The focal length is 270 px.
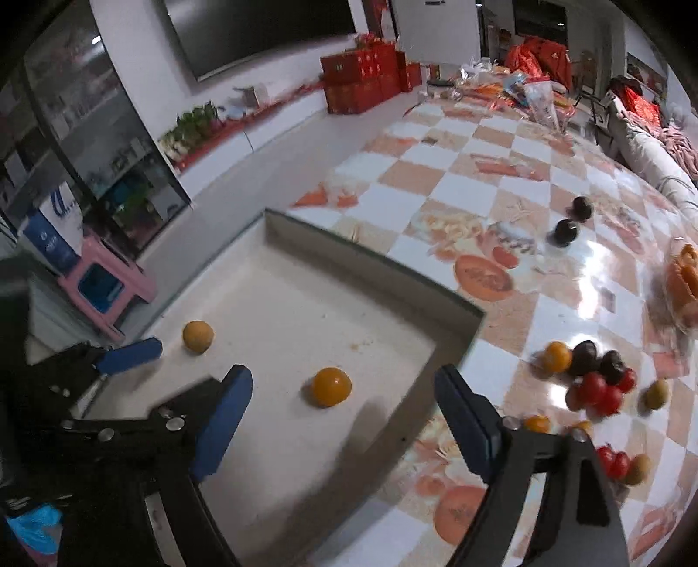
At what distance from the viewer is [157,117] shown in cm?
110.1

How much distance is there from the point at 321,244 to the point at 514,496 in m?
0.211

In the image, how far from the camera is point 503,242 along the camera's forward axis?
209mm

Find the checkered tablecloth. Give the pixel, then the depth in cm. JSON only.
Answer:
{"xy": [480, 183], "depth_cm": 25.9}

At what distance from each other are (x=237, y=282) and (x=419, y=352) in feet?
0.559

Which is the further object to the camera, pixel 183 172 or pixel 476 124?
pixel 183 172

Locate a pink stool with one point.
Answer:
[109,287]

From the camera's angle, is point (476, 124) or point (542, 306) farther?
point (476, 124)

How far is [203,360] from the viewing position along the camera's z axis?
0.195 m

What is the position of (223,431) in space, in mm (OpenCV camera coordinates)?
(-43, 48, 82)

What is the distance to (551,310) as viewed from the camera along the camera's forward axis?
165 millimetres

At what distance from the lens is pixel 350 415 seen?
155mm

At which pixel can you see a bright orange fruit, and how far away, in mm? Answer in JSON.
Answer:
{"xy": [331, 386], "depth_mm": 148}

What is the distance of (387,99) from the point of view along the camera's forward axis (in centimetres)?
194.9

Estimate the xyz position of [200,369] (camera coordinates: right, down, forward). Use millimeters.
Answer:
(-115, 58, 190)

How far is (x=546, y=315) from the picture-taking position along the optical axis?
0.538ft

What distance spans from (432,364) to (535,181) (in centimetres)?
28.0

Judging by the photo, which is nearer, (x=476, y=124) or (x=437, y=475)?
(x=437, y=475)

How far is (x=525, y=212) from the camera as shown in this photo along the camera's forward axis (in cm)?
22.4

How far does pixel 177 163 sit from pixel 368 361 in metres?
1.736

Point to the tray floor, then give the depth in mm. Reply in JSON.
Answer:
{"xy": [287, 305], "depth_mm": 209}
